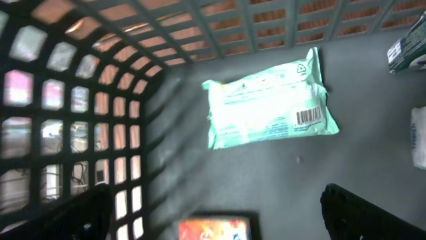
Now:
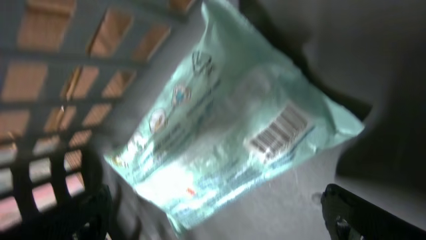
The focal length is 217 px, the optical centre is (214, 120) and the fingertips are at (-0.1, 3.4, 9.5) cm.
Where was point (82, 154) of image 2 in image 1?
[158, 72]
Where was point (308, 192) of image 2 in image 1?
[298, 153]
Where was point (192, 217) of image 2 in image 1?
[233, 139]
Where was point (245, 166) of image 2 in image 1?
[285, 122]
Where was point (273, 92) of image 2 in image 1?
[316, 98]
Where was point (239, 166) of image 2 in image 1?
[282, 121]
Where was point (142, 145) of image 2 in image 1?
[245, 86]
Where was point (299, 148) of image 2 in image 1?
[311, 127]
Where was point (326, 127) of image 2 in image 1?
[324, 124]
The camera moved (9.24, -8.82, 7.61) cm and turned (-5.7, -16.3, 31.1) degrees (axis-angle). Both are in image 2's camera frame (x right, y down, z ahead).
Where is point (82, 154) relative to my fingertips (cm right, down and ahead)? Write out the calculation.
In image 1: (158, 72)
Lens distortion: small
Without the rotation = (158, 72) rotated by (5.7, 16.3, -31.1) degrees = (196, 72)
Parallax in x = 196 - 82 = 114 px
Pixels from centre = 196 - 214 = -18 px
Depth = (focal length · move right - pixels from centre · move ahead) / parallax = (217 · 9.24 - (-18) · 7.61) / 114 = (2005.08 - (-136.98)) / 114 = 2142.06 / 114 = 18.8 cm
Right of the camera = (x - centre x) · depth / focal length = (82 - 214) · 18.8 / 217 = -11.4 cm
Down from the camera = (y - centre y) · depth / focal length = (154 - 120) · 18.8 / 217 = 2.9 cm
From the fingertips = (right, down, depth) - fingertips = (-11.4, 2.9, 18.8) - (-0.1, 3.4, 9.5) = (-11.3, -0.5, 9.3) cm
Between the fingers? no
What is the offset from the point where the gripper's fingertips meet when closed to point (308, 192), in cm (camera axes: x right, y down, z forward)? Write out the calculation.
In image 1: (298, 153)
Lens distortion: small
Without the rotation = (298, 153) rotated by (5.7, 16.3, -31.1) degrees = (377, 61)
Parallax in y = 61 - 192 = -131 px
Pixels from centre = 61 - 120 = -59 px
Depth = (focal length · move down - pixels from centre · move ahead) / parallax = (217 · (-8.82) - (-59) · 7.61) / (-131) = (-1913.94 - (-448.99)) / (-131) = -1464.95 / (-131) = 11.2 cm
Right of the camera = (x - centre x) · depth / focal length = (308 - 214) · 11.2 / 217 = 4.9 cm
Down from the camera = (y - centre y) · depth / focal length = (192 - 120) · 11.2 / 217 = 3.7 cm
From the fingertips = (right, down, depth) - fingertips = (4.9, 3.7, 11.2) - (-0.1, 3.4, 9.5) = (5.0, 0.3, 1.7) cm
Between the fingers? maybe
